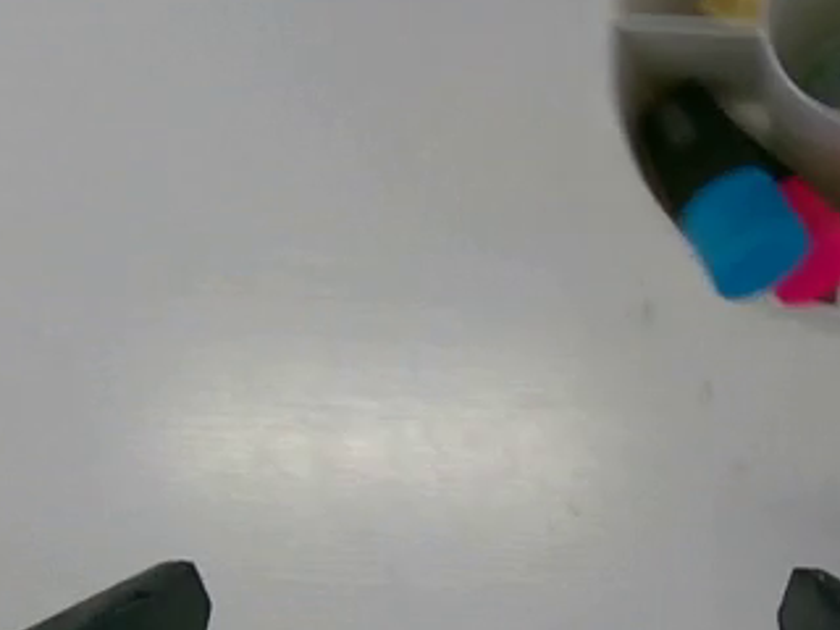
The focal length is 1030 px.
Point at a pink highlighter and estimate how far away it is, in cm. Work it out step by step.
Location: (833, 242)
Edge pixels: (817, 299), (822, 197)
Size in pixels = √((822 − 817)² + (299 − 197)²) = 102 px
True size ≈ 2.7 cm
Distance = focal length × true size / size in pixels = 1030 × 2.7 / 102 = 27.3 cm
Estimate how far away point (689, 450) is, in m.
0.386
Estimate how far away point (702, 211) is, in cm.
27.2
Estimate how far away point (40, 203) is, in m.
0.455
